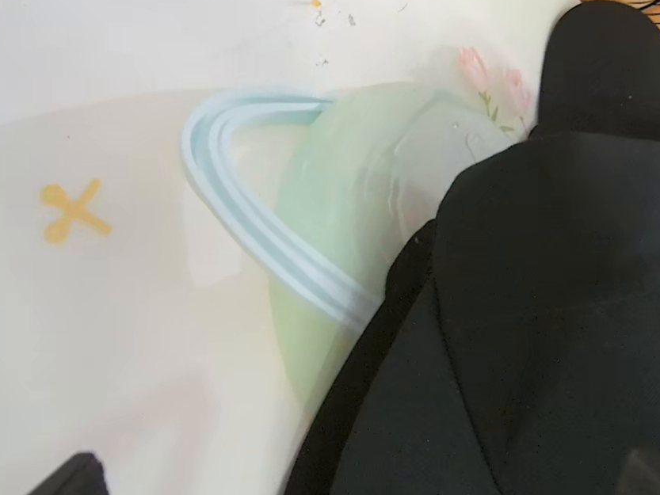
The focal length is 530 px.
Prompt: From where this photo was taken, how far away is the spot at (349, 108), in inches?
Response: 10.0in

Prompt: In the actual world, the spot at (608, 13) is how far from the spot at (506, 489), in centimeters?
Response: 32.5cm

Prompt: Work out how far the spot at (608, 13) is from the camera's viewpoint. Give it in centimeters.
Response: 36.2cm

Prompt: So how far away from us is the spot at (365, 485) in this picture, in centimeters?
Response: 19.8cm

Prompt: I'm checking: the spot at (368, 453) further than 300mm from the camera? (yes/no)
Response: no

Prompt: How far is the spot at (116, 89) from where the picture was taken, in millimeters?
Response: 201mm

